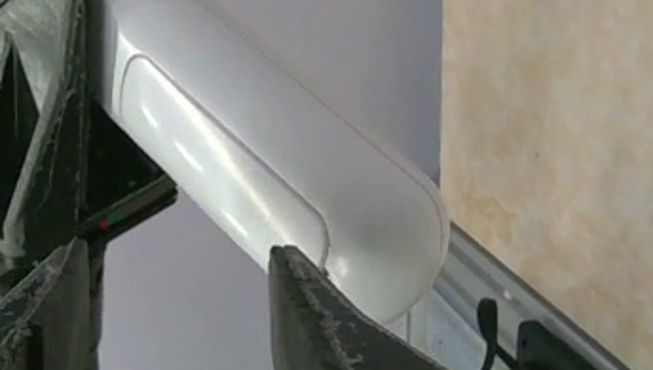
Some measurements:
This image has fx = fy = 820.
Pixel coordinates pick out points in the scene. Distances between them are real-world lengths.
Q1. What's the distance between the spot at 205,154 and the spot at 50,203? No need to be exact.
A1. 5 centimeters.

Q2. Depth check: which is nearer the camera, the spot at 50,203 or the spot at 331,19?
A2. The spot at 50,203.

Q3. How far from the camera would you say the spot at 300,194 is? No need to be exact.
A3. 16 centimeters.

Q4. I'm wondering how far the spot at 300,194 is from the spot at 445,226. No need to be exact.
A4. 3 centimeters.

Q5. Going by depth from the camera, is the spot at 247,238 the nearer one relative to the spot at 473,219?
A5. Yes.

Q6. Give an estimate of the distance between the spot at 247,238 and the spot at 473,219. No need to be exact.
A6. 49 centimeters.

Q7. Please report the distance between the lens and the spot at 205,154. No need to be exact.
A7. 17 centimeters.

